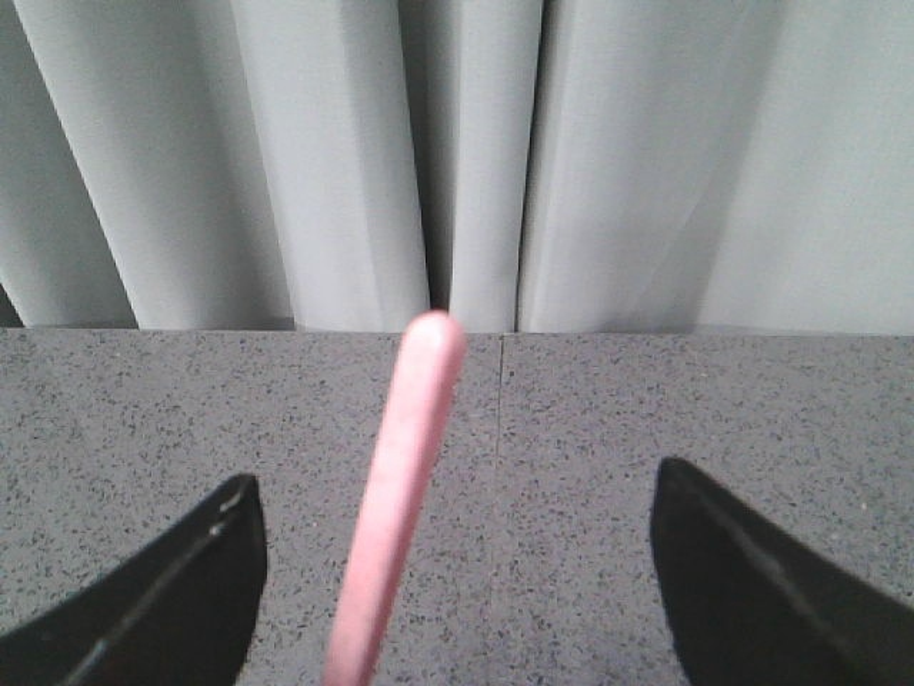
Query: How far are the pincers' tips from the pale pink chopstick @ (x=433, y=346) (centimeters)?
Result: Something like 3.8 centimeters.
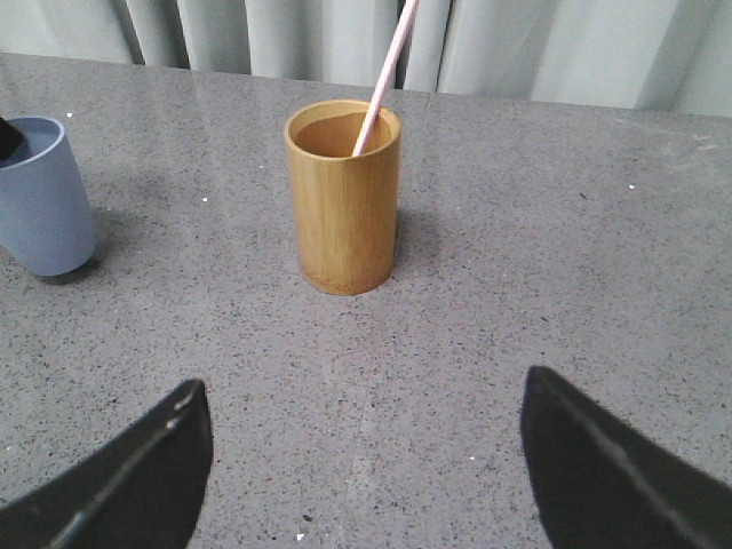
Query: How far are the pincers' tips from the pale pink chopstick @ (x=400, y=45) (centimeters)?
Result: Something like 33.6 centimeters.
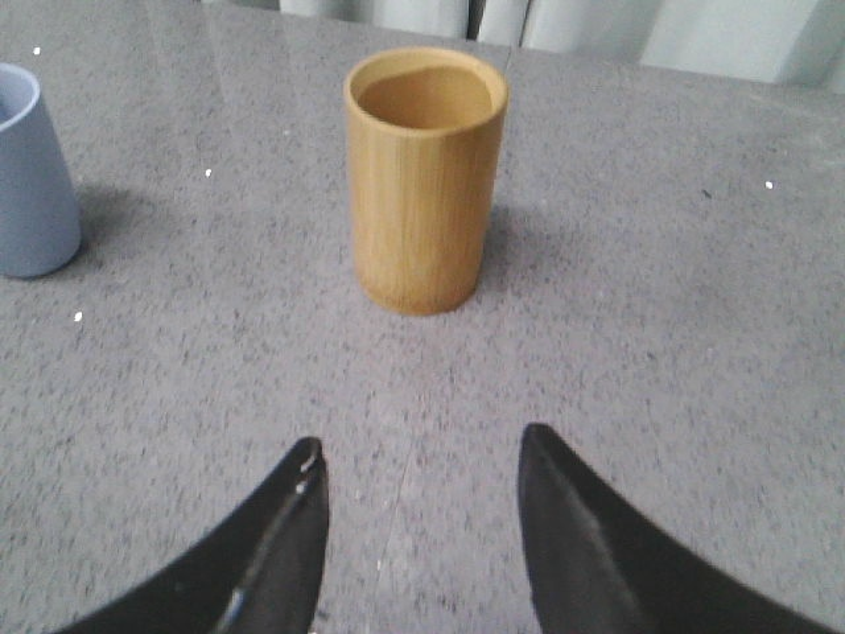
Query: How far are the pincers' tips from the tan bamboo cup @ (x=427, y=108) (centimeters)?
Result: Something like 27.6 centimeters.
